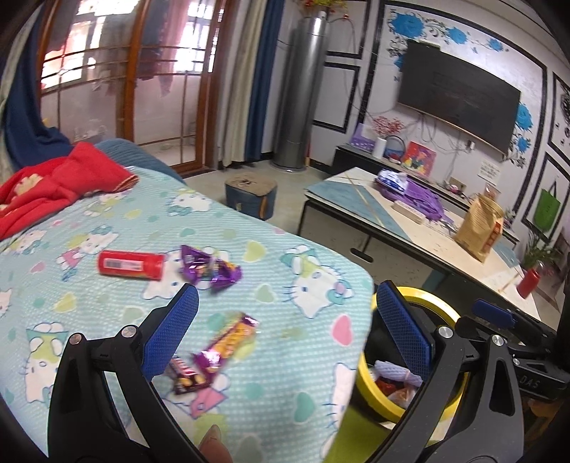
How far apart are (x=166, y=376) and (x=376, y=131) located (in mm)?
2352

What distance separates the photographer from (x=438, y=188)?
153.2cm

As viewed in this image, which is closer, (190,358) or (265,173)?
(190,358)

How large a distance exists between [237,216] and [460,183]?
87.41 inches

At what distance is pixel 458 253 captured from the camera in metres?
0.687

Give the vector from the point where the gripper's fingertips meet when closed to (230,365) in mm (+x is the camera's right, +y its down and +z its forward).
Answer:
(-49, 91, 36)

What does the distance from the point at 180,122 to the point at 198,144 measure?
1.025 feet

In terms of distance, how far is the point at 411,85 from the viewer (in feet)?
4.984

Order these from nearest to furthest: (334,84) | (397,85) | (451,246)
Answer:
(451,246)
(397,85)
(334,84)

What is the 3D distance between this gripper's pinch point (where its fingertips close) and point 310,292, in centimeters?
14.6

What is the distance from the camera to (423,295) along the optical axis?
361 mm

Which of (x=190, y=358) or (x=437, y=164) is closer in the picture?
(x=190, y=358)

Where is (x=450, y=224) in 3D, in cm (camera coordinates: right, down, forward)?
(85.3, -1.5, 89.3)

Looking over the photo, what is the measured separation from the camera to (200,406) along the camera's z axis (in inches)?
5.02

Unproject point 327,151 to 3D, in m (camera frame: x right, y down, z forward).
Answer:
(0.504, -0.887, 2.428)

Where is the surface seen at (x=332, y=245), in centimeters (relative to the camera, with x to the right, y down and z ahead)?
(20.5, 8.1, 92.8)

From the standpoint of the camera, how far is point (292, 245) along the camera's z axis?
33.9cm

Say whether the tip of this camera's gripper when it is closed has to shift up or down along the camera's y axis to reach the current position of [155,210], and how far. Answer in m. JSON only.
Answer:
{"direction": "up", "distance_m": 0.066}

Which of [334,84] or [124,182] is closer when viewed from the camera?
[124,182]

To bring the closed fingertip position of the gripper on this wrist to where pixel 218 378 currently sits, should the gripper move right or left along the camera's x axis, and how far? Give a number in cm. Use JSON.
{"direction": "left", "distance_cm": 5.8}

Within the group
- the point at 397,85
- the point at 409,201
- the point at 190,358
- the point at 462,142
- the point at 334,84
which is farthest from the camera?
the point at 334,84

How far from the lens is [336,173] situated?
2.021m

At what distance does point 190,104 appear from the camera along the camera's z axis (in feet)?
5.471

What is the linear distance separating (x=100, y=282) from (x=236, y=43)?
212.3cm

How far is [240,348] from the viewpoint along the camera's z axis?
0.611ft

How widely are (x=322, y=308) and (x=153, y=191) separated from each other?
0.406 metres

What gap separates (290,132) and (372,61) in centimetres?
124.1
